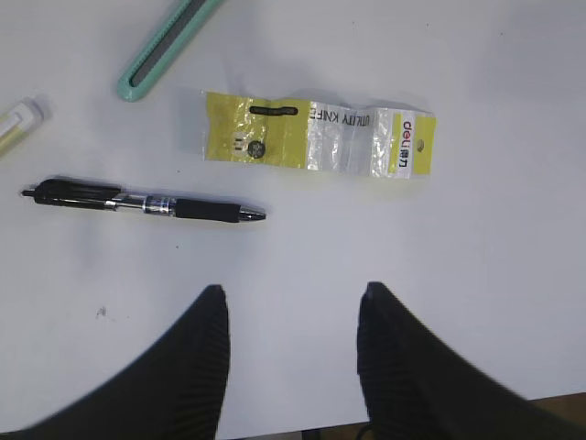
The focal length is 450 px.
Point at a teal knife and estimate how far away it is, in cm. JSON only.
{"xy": [179, 29], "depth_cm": 25.8}
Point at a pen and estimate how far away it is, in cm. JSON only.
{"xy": [56, 192], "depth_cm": 26.8}
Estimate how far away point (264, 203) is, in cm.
27.5
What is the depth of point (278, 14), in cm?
26.2
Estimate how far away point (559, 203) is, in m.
0.271
